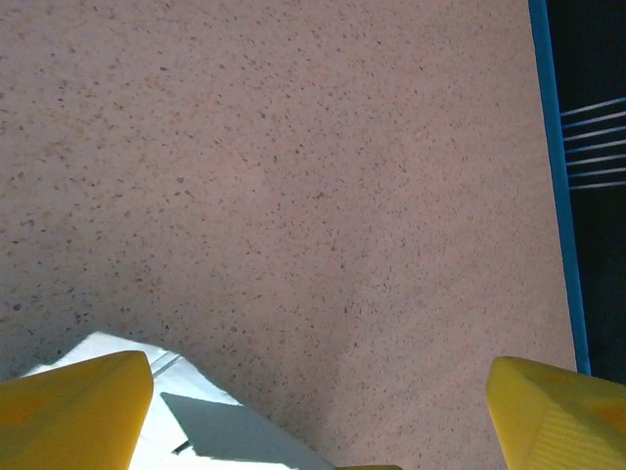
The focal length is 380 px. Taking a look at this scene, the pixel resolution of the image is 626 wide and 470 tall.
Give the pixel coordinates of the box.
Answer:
(210, 426)

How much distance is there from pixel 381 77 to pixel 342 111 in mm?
60

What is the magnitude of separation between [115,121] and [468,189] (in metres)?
0.345

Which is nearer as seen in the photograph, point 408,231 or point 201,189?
point 201,189

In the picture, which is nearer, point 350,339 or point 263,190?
point 263,190

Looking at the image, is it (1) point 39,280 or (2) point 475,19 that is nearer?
(1) point 39,280

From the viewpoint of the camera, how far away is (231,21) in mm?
264

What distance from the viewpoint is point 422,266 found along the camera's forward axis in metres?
0.370

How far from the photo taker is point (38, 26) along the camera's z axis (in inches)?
7.95

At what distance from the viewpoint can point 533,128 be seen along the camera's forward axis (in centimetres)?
50.1

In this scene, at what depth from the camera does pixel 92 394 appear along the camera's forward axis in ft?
0.234

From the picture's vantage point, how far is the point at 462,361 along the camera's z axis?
404 millimetres

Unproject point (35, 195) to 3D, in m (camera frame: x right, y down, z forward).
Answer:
(-0.147, -0.021, 0.200)

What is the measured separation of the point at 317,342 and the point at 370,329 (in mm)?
56

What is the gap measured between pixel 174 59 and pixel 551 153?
52.3 centimetres

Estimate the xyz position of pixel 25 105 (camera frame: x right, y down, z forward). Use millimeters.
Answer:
(-151, -68, 198)

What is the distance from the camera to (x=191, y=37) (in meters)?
0.248

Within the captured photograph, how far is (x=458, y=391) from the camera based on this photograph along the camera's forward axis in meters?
0.399
